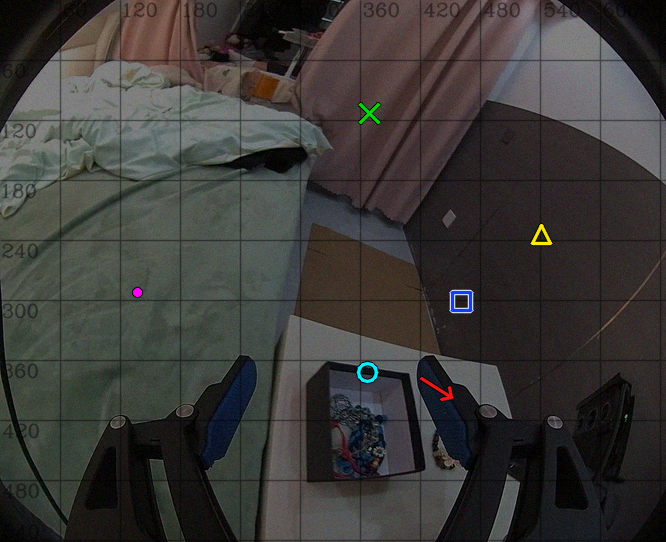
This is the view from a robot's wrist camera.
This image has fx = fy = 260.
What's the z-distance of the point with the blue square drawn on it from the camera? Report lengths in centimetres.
106.8 cm
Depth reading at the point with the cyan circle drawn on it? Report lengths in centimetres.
26.1 cm
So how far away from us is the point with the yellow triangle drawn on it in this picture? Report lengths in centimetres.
71.6 cm
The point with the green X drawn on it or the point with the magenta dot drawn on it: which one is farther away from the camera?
the point with the green X drawn on it
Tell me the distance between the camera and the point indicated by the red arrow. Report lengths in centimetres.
8.0 cm
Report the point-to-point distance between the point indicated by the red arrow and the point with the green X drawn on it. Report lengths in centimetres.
153.1 cm
